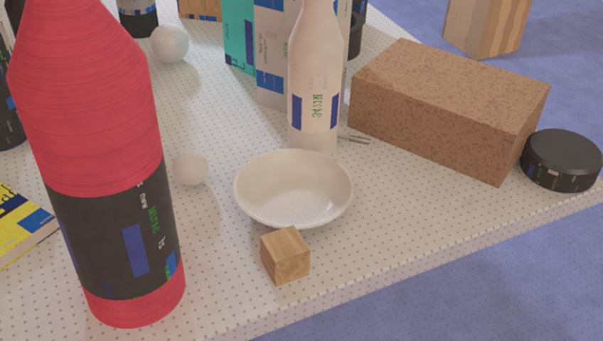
Question: How much distance separates the camera from the bowl at column 293, row 188 (cm)? No need to be exact. Say it as you would aloud.
Answer: sixty-two centimetres

Question: Can you tell how much farther the camera is from pixel column 380, row 132 than from the ball at column 190, row 167 (cm)? No need to be exact. Say it as you would aloud.
Answer: nine centimetres

Question: What depth does the camera see the can at column 561, row 160 at (cm)? No need to be exact. Say it as you would aloud.
Answer: sixty-two centimetres

Question: I'd like the distance from the camera to pixel column 163, row 109. Measure in cm. No need to be exact. Say it as you would aloud.
Answer: seventy-four centimetres

Question: What's the depth of pixel column 280, row 209 in this frame (cm)? No need to be exact. Say it as you would aloud.
Answer: sixty centimetres

Question: The can at column 561, row 160 from the ball at column 190, row 167, distance (cm)? No need to be exact. Say it as you would aloud.
Answer: forty-one centimetres

Question: Estimate the distance that separates pixel column 577, row 219 and the bowl at column 293, row 188. Measure in cm. No need to be exact. Say it as you would aloud.
Answer: one hundred fifteen centimetres

